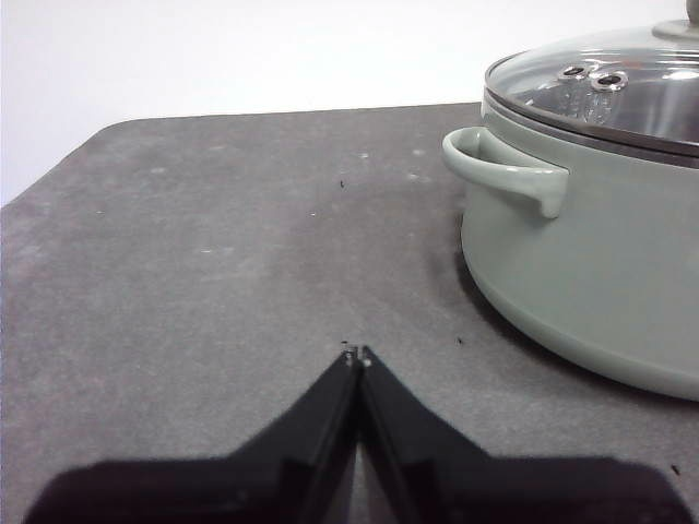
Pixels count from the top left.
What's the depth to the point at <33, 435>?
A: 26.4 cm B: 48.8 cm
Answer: A
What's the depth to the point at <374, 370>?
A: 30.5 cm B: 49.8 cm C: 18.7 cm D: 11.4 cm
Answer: D
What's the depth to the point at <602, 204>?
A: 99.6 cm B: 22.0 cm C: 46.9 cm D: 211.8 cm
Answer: B
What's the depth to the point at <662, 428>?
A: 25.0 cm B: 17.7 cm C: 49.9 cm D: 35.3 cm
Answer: A
